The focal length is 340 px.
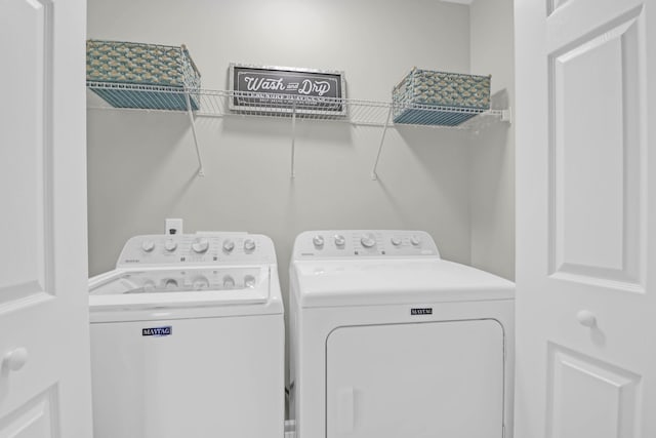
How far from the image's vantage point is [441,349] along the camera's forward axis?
1189 millimetres

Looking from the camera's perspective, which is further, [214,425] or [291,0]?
[291,0]

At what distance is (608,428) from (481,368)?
16.7 inches

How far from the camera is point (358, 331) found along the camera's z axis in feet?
3.76

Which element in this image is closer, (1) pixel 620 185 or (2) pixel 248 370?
(1) pixel 620 185

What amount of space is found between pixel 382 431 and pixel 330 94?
1.71 metres

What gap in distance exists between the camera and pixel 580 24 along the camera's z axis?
85 centimetres

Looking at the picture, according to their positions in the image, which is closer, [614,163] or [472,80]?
[614,163]

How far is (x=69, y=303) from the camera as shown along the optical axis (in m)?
0.78

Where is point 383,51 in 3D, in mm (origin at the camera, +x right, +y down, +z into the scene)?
(353, -1055, 2129)

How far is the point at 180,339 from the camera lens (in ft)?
3.45

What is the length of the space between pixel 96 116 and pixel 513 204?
2353 mm

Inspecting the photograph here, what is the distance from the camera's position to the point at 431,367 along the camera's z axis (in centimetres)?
118

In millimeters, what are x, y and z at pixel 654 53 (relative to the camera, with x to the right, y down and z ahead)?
(667, -337, 689)

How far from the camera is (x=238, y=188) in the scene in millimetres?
2000

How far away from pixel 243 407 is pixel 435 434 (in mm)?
680

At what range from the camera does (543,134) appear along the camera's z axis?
96cm

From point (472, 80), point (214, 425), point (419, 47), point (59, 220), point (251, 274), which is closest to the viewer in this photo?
point (59, 220)

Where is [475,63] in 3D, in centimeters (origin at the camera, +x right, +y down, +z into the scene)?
(95, -100, 217)

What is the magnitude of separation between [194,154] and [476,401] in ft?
5.99

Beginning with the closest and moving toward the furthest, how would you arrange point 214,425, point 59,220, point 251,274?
1. point 59,220
2. point 214,425
3. point 251,274

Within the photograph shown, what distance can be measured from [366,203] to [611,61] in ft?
4.71

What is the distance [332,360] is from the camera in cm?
113
